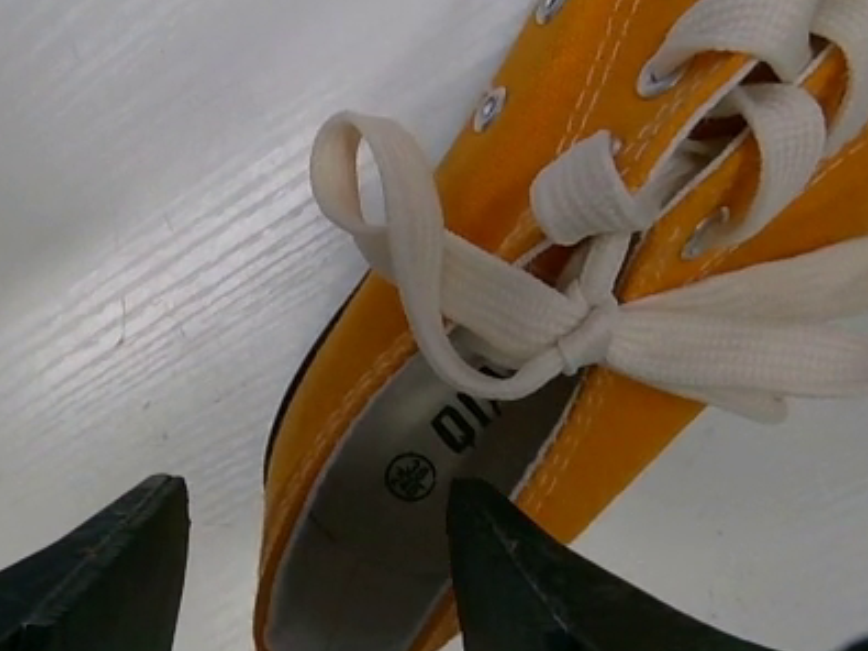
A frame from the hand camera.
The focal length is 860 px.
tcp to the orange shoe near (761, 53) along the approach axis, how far Roughly 19 millimeters
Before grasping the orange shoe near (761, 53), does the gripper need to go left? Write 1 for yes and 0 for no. 0
